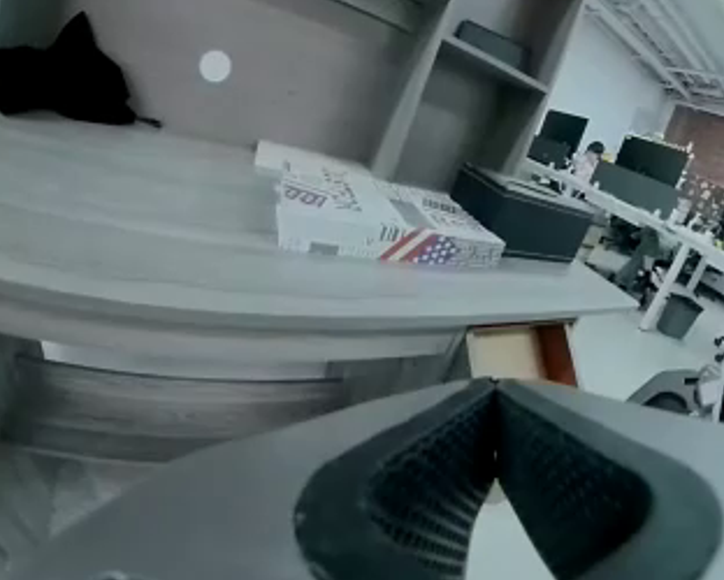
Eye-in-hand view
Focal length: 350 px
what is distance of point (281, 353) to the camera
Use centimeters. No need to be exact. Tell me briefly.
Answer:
33cm or so.
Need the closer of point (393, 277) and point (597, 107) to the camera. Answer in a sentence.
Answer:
Point (393, 277) is nearer.
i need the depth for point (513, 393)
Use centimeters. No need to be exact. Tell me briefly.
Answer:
Close to 10cm.
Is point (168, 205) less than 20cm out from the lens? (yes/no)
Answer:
No.
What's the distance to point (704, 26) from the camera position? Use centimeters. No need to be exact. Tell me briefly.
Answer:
Close to 164cm.
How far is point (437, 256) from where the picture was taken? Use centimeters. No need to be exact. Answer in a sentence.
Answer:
The camera is 38cm from point (437, 256).
